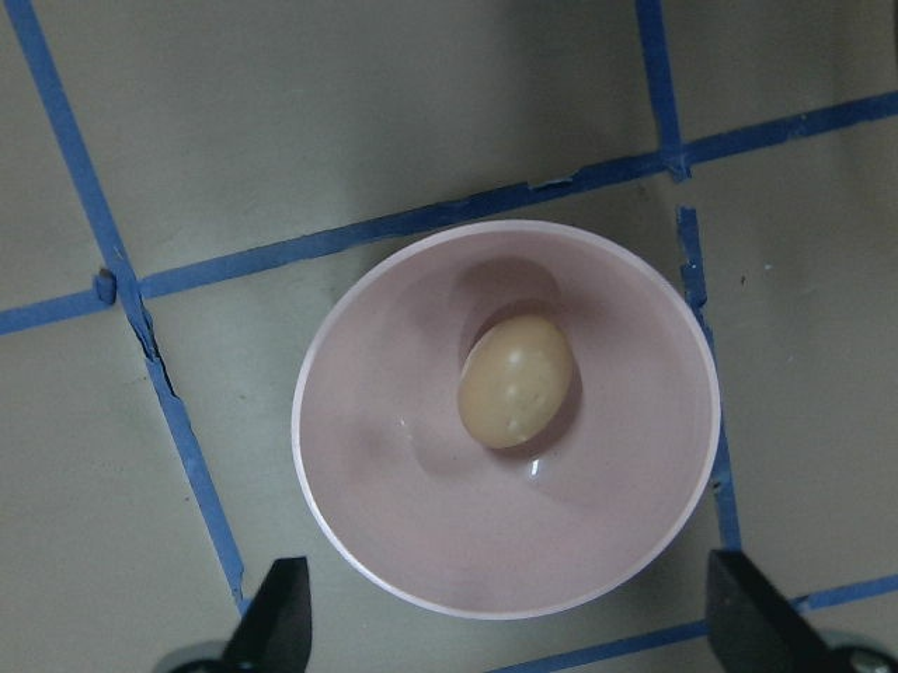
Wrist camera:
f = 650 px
When resizing the outline of the egg at (519,368) to match the pink bowl at (469,532), would a scale factor below 1 be an error?
yes
If held right in front of the wrist camera, which would block less of the view, the pink bowl at (469,532) or the egg at (519,368)?
the egg
